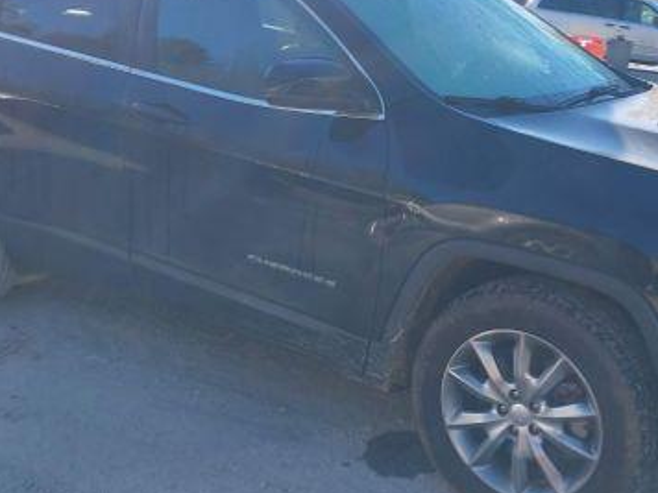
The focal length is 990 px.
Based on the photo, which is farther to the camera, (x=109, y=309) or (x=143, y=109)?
(x=109, y=309)

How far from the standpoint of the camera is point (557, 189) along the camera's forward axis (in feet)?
9.67

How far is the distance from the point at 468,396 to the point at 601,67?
191 cm

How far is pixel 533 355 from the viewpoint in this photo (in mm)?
3055

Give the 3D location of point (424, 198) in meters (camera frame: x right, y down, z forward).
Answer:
(0.31, -0.15, 3.16)

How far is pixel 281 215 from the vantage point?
350cm

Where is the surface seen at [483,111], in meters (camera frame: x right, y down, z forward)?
(0.52, -0.46, 3.30)

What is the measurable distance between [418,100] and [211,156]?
839 millimetres

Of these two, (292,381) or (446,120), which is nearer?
(446,120)

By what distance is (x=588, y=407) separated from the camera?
2.95 m

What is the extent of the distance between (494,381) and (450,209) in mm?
562

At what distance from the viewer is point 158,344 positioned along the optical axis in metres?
4.53

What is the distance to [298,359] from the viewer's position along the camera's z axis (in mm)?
4350

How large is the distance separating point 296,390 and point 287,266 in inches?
30.6

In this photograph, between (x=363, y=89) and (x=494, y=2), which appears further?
(x=494, y=2)

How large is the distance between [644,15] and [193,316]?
19637 millimetres

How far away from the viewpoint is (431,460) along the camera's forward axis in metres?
3.40

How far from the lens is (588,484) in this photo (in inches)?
117

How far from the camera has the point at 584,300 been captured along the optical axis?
296 centimetres

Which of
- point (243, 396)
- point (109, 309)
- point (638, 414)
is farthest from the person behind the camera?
point (109, 309)

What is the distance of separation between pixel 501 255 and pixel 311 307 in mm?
782

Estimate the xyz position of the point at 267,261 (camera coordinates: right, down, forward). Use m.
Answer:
(-0.22, 0.05, 3.57)

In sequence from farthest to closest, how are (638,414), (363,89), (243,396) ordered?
(243,396) > (363,89) > (638,414)
